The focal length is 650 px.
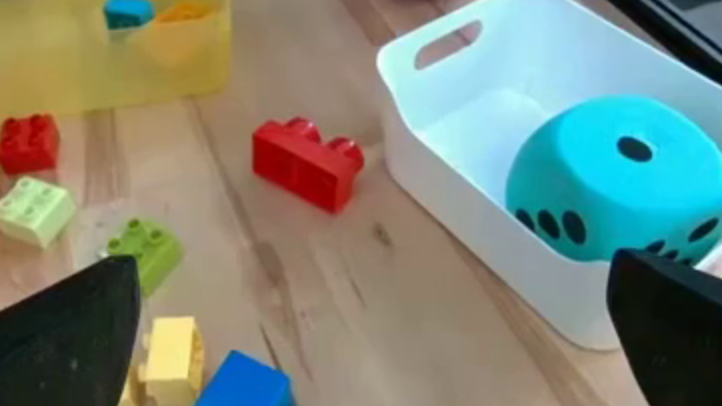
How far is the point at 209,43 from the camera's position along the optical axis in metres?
0.425

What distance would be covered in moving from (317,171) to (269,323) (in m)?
0.090

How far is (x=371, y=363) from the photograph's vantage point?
33.3cm

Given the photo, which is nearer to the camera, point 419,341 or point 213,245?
point 419,341

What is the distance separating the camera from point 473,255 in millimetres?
377

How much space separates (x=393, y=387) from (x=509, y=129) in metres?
0.198

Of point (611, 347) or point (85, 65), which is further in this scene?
point (85, 65)

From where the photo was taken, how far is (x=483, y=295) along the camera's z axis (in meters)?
0.361

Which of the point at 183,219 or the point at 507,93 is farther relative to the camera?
the point at 507,93

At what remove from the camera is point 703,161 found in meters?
0.308

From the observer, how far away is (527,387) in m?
0.328

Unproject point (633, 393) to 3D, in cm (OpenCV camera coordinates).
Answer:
(13.3, 9.3, 32.8)

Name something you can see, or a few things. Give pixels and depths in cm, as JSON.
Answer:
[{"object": "teal foam die", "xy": [627, 183], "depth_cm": 29.9}, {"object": "small blue block", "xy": [127, 13], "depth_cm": 46.5}]

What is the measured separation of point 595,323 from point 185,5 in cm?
36.2

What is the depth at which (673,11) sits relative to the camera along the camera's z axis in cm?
51.5

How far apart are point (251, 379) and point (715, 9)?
2.244 metres

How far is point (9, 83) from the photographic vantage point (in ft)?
1.330

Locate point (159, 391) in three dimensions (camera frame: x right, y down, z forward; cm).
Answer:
(-9.4, 8.7, 30.0)
